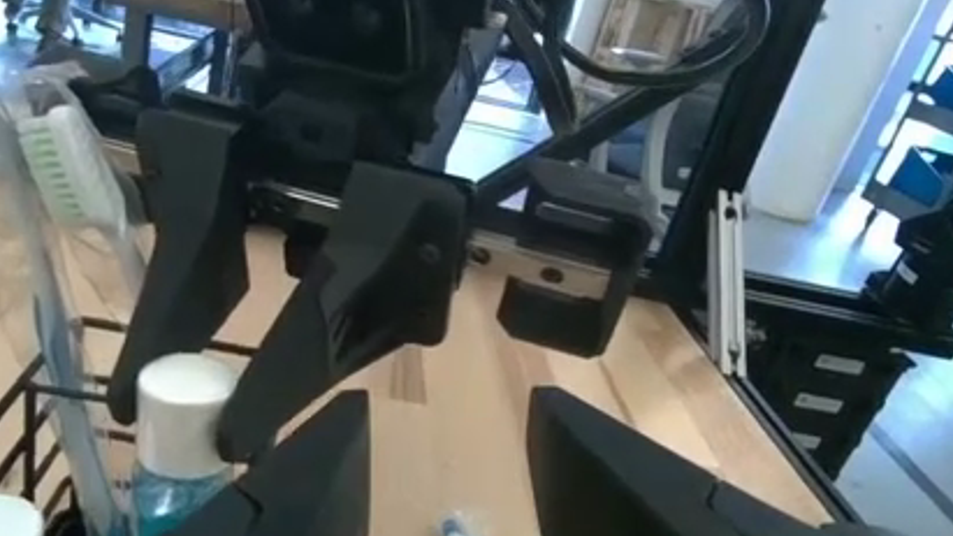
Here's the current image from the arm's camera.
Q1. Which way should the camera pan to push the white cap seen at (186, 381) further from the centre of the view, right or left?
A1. right

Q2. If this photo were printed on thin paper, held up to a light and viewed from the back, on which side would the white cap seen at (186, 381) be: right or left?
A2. right

